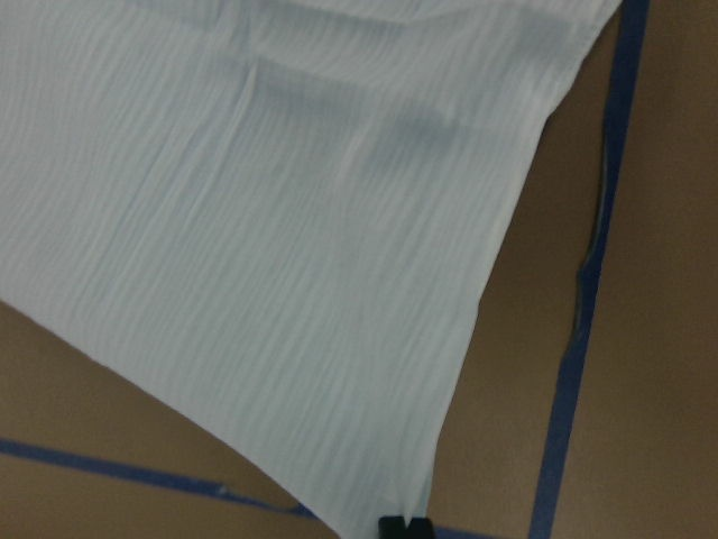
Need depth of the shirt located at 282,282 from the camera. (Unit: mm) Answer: 244 mm.
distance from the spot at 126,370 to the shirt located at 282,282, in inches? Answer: 3.7 in.
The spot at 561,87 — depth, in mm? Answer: 208 mm.
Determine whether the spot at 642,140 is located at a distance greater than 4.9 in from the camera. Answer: Yep.
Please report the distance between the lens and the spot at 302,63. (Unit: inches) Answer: 8.8 in.
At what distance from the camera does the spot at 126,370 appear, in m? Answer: 0.261 m.
